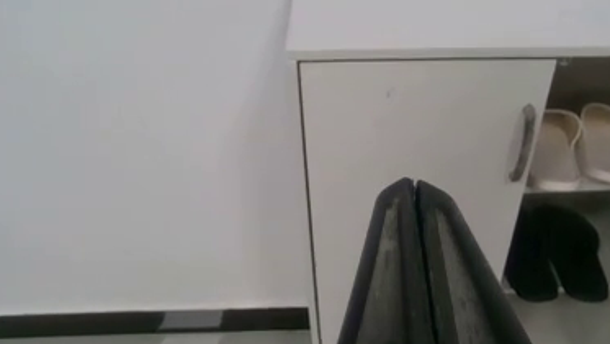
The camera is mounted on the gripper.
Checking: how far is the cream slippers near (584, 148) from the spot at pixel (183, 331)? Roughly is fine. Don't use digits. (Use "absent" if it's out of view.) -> eight hundred nine millimetres
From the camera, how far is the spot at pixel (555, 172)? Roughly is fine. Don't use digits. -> five hundred eighty-seven millimetres
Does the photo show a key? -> no
